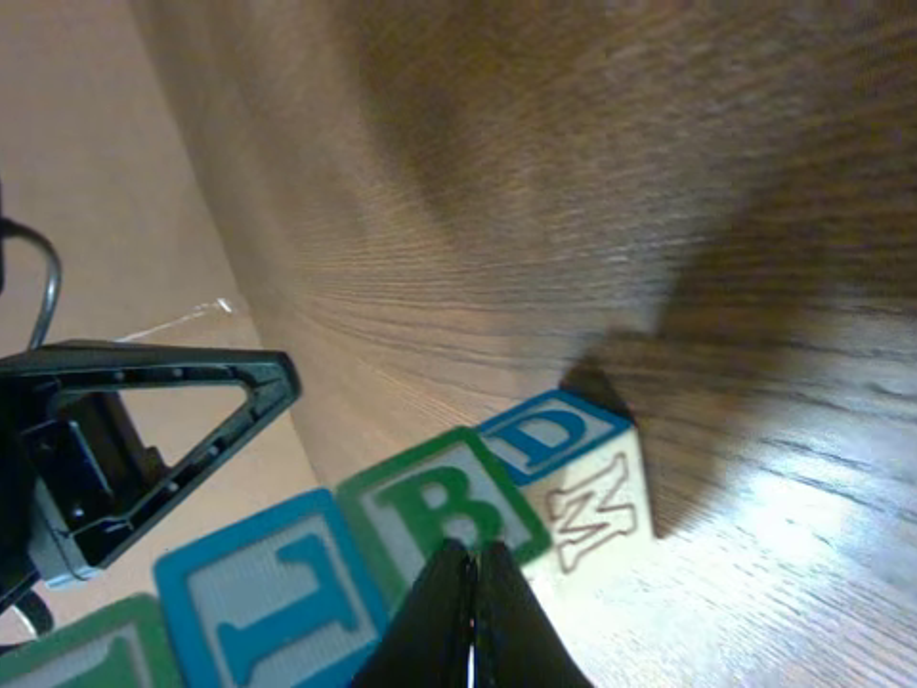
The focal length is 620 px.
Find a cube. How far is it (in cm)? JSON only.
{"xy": [564, 446], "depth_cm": 12.5}
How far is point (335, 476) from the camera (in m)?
0.596
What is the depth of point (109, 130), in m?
0.668
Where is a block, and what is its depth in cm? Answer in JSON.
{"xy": [268, 589], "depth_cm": 9.5}
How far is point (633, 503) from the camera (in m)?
0.130
